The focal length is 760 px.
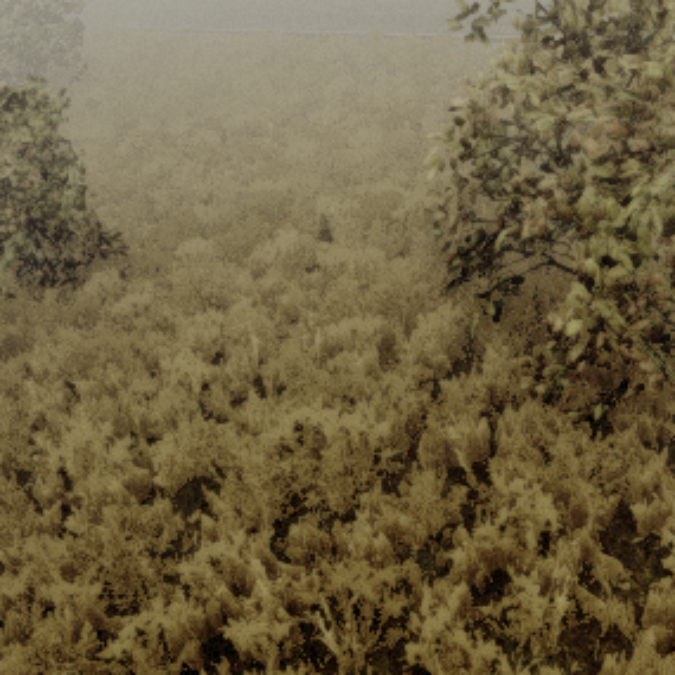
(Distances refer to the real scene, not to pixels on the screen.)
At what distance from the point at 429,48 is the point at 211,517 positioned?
14.8 m

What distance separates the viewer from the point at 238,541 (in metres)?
5.25

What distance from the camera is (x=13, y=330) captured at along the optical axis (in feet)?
28.5

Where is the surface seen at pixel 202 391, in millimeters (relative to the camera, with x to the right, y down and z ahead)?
(-1258, 472, 7146)

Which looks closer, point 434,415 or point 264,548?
point 264,548

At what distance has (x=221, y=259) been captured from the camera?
9743 millimetres

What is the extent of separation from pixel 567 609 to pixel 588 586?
0.24 m

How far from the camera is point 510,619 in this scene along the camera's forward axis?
4914 mm

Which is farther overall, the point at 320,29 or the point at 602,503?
the point at 320,29

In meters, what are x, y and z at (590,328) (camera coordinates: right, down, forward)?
(1.72, -0.09, 5.15)

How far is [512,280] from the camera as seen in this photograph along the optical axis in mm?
6686

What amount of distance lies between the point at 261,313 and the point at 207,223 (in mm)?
3740

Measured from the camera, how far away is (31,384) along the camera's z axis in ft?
24.8

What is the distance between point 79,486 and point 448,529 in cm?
280

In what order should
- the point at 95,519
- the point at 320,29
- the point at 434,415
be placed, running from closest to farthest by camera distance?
1. the point at 95,519
2. the point at 434,415
3. the point at 320,29

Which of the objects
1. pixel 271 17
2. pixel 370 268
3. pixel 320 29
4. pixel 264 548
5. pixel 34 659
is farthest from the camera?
pixel 271 17

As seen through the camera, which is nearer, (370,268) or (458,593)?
(458,593)

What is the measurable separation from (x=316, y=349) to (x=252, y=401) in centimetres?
99

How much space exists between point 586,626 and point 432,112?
438 inches

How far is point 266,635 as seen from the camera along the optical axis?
4.98 metres

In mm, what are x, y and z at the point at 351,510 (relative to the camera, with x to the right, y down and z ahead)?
(107, 1280, 5926)

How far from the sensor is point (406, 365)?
6775 mm

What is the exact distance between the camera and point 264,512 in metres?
5.61
